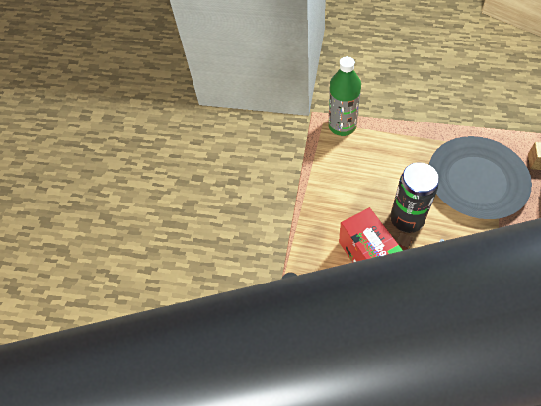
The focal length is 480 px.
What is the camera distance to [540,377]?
0.178 metres

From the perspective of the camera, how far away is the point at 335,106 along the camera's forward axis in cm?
102.3

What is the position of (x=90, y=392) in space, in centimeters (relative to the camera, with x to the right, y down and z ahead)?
(-8.0, 8.4, 22.0)

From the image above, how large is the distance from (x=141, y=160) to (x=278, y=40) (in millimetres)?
765

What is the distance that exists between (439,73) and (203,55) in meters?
1.113

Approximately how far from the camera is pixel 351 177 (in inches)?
40.47

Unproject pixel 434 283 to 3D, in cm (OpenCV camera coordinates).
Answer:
(6.8, 3.3, 19.3)

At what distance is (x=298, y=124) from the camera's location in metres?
2.151

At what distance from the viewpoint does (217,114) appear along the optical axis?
2219 mm

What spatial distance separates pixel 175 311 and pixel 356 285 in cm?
9.1

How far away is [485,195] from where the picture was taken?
3.192 ft

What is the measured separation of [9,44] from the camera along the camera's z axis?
101.10 inches

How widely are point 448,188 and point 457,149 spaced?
10.6 centimetres

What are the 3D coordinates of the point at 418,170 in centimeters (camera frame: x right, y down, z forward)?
(26.5, -5.9, 84.4)

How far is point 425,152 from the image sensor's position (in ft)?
3.441

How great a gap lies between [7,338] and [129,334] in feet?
5.744

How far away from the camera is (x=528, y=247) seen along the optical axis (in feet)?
0.625
